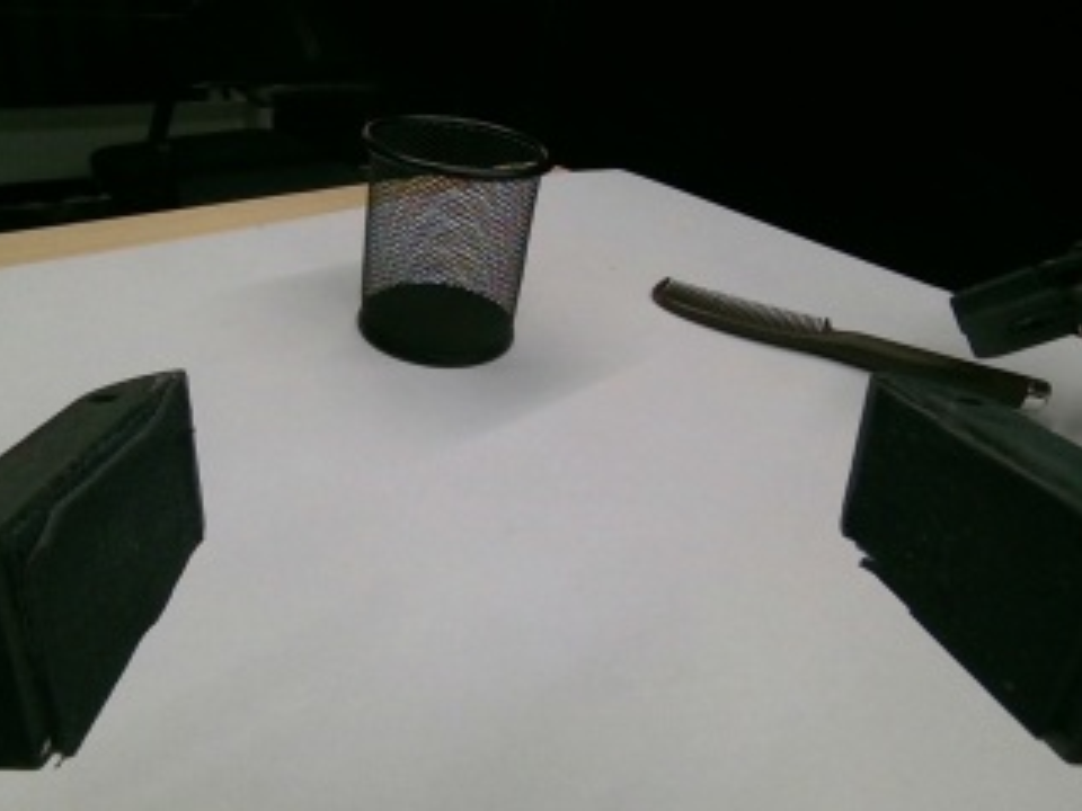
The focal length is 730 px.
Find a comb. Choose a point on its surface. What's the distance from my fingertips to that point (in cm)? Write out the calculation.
Where the fingertips would meet: pixel (543, 447), depth ≈ 11.2 cm
Comb: pixel (847, 339), depth ≈ 42.4 cm
Ahead = object depth - fingertip depth = 42.4 - 11.2 = 31.2 cm
Right of the fingertips ≈ 20.7 cm
Down from the fingertips ≈ -4.4 cm
Straight-line distance = √(ahead² + right² + down²) = √(31.2² + 20.7² + (-4.4)²) = 37.7 cm
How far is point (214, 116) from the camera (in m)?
1.661
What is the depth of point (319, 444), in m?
0.298
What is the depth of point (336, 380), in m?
0.340
